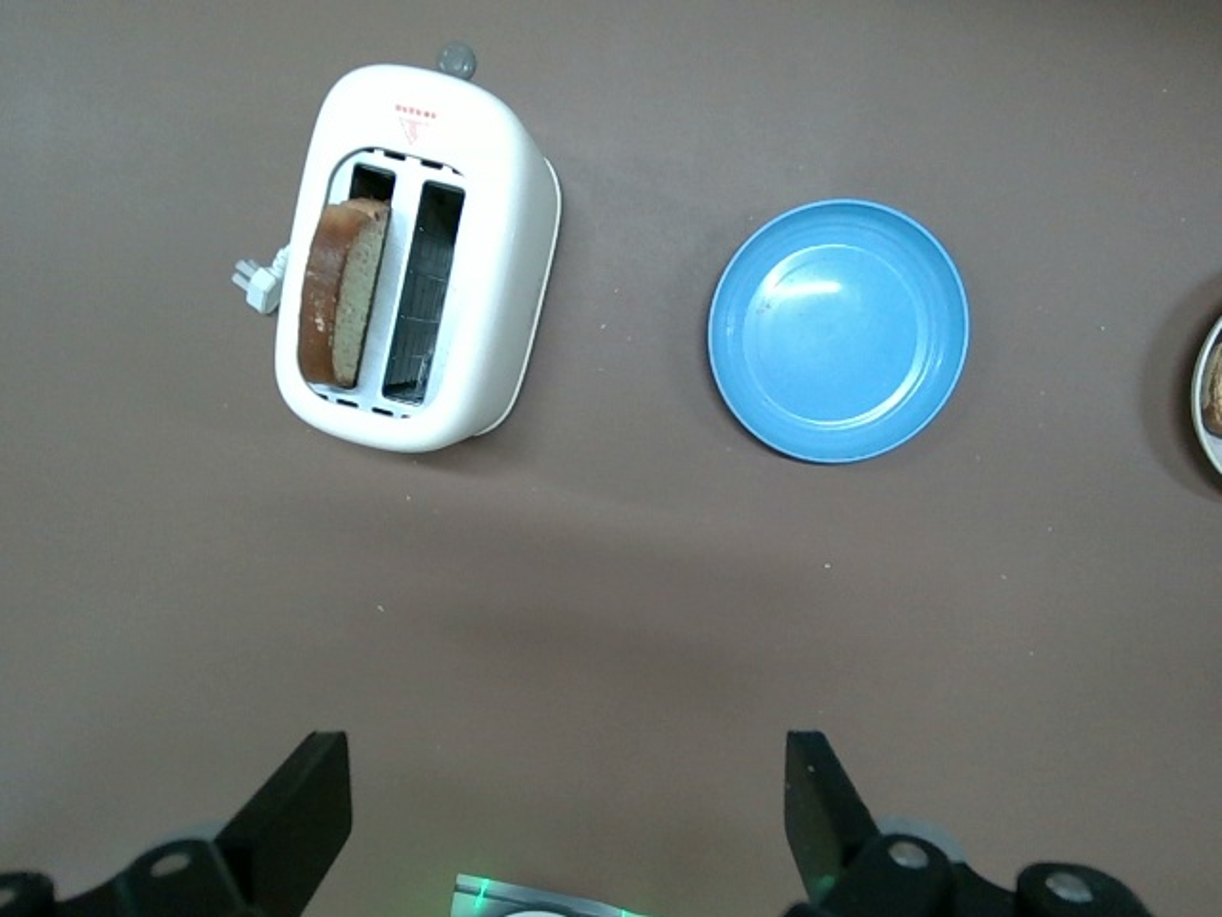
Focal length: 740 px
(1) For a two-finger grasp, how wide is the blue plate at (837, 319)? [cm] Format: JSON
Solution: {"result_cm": 19.6}
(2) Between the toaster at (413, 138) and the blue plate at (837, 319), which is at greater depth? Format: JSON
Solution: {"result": "blue plate"}
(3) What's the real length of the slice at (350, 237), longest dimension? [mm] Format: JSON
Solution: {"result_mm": 103}
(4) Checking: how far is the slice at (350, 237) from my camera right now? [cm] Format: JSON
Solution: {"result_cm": 38.6}
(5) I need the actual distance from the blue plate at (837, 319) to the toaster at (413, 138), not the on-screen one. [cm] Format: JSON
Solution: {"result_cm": 33.5}
